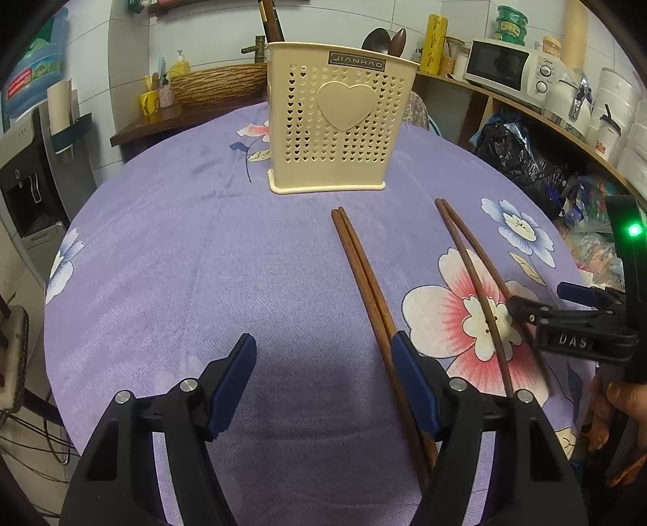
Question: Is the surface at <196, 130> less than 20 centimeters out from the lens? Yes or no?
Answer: No.

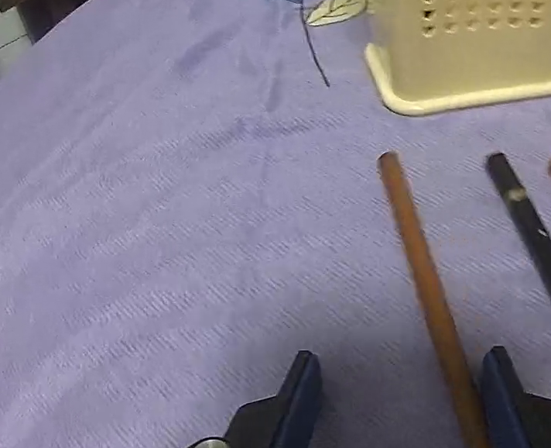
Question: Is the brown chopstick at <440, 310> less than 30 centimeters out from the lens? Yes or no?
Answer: Yes.

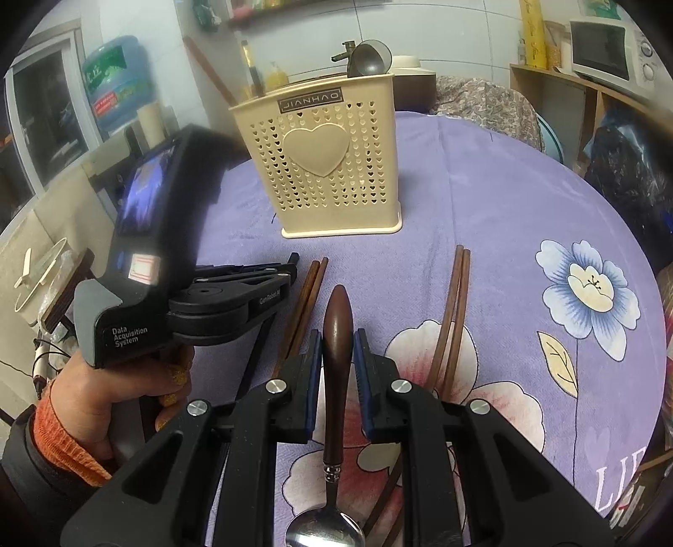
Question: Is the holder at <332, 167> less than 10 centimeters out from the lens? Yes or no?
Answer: No.

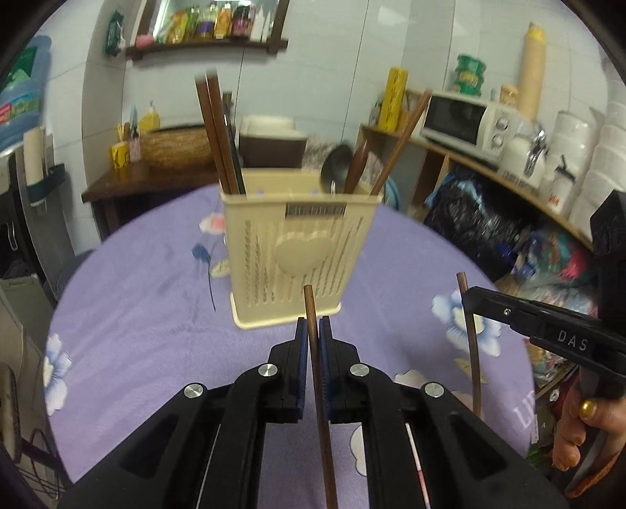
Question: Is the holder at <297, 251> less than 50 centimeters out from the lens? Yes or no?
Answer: Yes.

